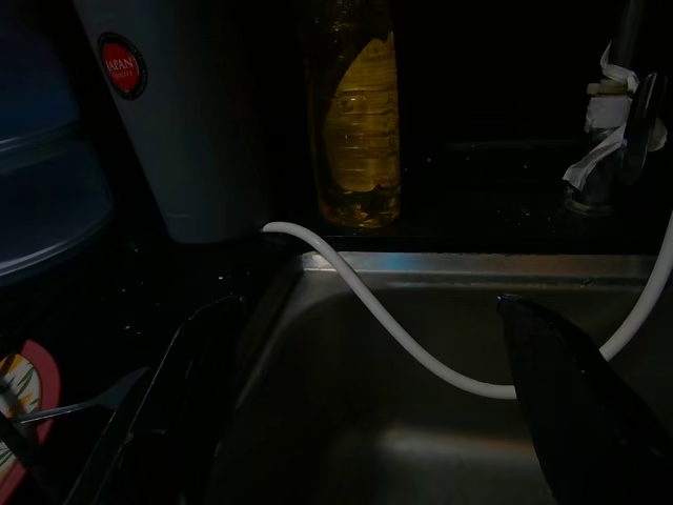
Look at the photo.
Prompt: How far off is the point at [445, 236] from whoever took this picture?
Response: about 38.9 centimetres

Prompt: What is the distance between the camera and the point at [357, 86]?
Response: about 37.4 centimetres

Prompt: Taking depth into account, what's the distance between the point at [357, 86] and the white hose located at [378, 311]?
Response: about 19.6 centimetres

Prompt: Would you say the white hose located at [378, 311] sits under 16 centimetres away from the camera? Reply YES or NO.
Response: NO

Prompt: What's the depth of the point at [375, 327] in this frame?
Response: about 38.0 centimetres

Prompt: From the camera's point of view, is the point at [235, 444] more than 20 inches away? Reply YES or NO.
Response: NO

